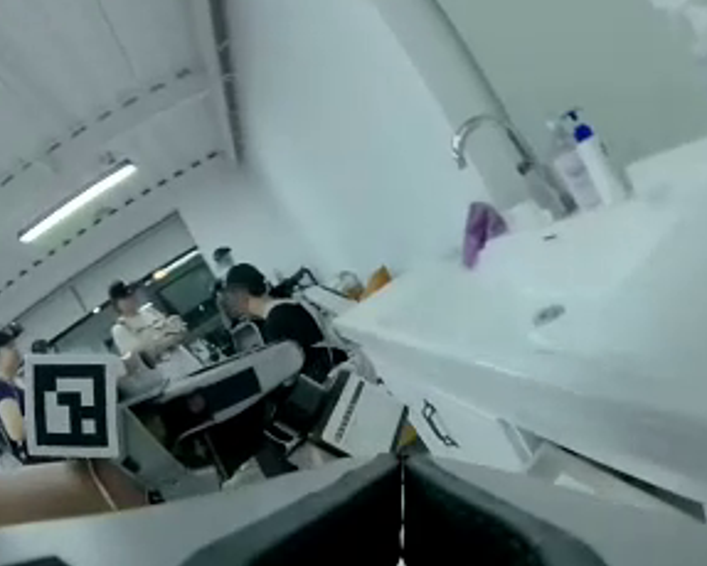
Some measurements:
1. I need the actual distance from the point at 343,107 to the point at 117,43, not the on-screen one. (in meters) Digits only.
1.81
2. The point at 698,404 — depth? (in meters) Digits only.
0.13
3. From where this photo was taken, how far away is the point at 264,60? (in meters) Digits only.
1.92
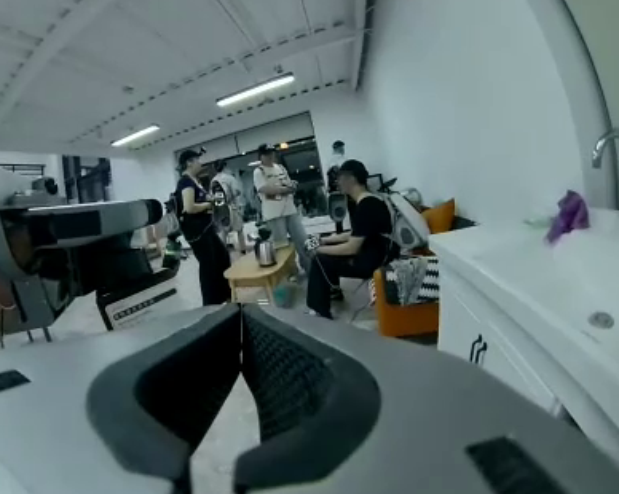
4. I need the actual distance from the point at 243,96 to the point at 243,0, not the on-screen one. (in meters) Digits only.
1.38
5. The point at 243,96 — depth? (in meters) Digits only.
2.72
6. From where this photo was taken, how far away is the point at 327,85? (in meters) Digits only.
3.79
